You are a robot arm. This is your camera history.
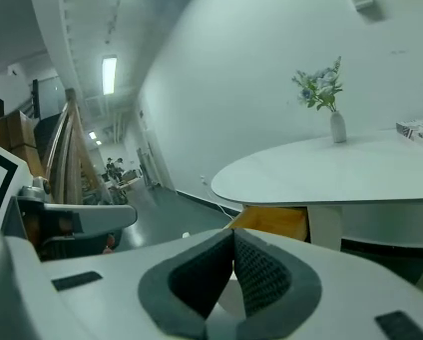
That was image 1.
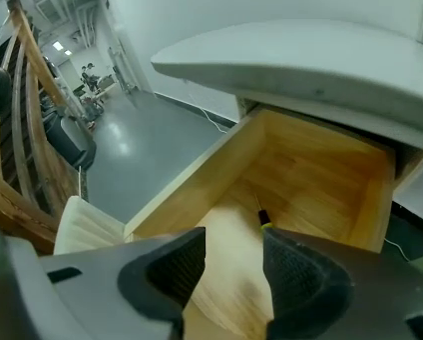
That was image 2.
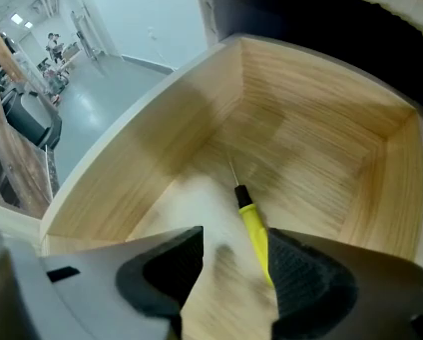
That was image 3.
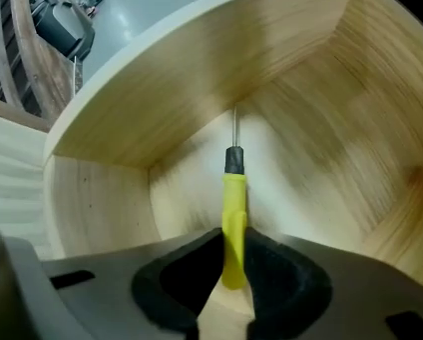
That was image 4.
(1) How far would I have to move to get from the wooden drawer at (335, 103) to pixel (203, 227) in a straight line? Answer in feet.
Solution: Around 0.6 ft
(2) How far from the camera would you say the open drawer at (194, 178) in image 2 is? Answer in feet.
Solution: Around 0.6 ft
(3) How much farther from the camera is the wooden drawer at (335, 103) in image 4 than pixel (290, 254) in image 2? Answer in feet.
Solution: 0.1 ft
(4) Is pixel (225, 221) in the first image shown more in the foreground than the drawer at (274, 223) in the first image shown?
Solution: No
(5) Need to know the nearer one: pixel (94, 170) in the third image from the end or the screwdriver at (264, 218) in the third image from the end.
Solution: The screwdriver at (264, 218) in the third image from the end
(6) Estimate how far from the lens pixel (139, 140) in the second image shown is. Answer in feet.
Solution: Around 5.3 ft
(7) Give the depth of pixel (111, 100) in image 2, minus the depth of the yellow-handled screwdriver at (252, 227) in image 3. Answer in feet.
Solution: 9.6 ft
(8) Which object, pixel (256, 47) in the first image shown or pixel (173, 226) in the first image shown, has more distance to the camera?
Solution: Pixel (173, 226) in the first image shown
